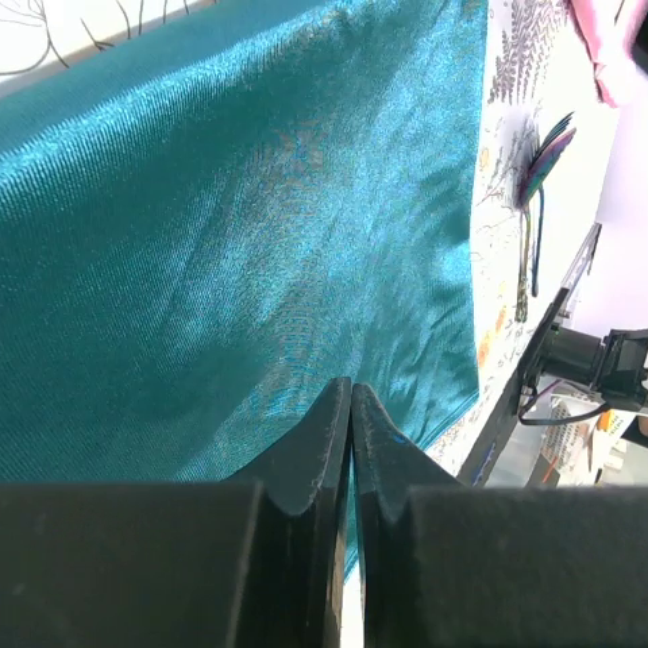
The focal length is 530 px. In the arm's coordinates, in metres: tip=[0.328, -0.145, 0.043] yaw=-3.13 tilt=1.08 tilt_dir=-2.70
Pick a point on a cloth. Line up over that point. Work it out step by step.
Cloth: at (208, 223)
Spot straight below the gripper: (278, 367)
Error right in the picture ≈ -0.021 m
Error up in the picture ≈ 0.051 m
Picture right, in the arm's axes = (cos(yaw), sin(yaw)) = (cos(-3.13), sin(-3.13)) = (-1.000, -0.012)
Picture up, in the arm's axes = (-sin(yaw), cos(yaw)) = (0.012, -1.000)
Move = error right × picture right + error up × picture up = -0.021 × (-1.000, -0.012) + 0.051 × (0.012, -1.000) = (0.022, -0.051) m
New position = tip + move = (0.328, -0.145) + (0.022, -0.051) = (0.350, -0.196) m
Distance to move = √(0.022² + (-0.051)²) = 0.056 m
Lined up already (within 0.02 m)? 0.056 ≥ 0.02, so no
